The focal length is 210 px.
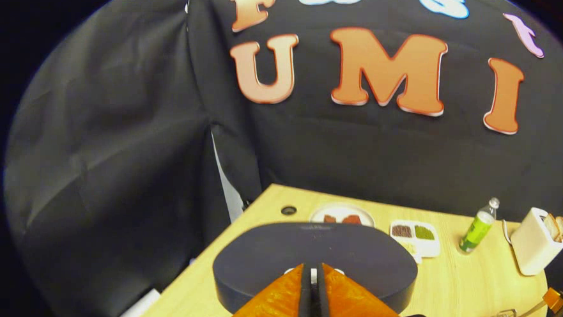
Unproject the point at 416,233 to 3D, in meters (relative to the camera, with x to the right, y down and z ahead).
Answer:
(0.405, 0.248, 0.475)

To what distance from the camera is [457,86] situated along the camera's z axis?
399mm

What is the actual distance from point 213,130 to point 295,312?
1067 millimetres

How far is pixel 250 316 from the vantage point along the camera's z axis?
69 mm

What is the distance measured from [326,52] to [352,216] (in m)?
0.631

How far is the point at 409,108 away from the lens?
516 mm

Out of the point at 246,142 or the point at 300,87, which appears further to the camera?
the point at 246,142

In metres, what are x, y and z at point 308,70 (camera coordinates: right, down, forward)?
(0.087, -0.357, 0.660)

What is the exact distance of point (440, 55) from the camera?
0.389m

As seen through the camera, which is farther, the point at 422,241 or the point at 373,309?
the point at 422,241

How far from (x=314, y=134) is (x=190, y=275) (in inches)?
26.41

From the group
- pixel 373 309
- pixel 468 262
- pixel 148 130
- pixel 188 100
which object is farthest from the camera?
pixel 188 100

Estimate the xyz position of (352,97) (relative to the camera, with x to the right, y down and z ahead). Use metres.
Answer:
(0.224, -0.233, 0.615)

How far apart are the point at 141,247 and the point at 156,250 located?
100mm

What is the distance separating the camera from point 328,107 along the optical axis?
0.683 metres

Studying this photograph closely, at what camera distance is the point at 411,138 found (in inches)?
21.48

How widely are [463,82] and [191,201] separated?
1.254 meters

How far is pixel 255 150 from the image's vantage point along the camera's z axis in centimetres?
107.5

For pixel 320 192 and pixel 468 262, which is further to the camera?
pixel 320 192

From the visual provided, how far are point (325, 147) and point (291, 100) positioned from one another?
0.802ft

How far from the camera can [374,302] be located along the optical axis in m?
0.071

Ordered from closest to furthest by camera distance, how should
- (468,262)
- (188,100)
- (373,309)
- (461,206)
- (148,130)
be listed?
1. (373,309)
2. (468,262)
3. (461,206)
4. (148,130)
5. (188,100)

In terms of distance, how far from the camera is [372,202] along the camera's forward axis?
0.719 metres
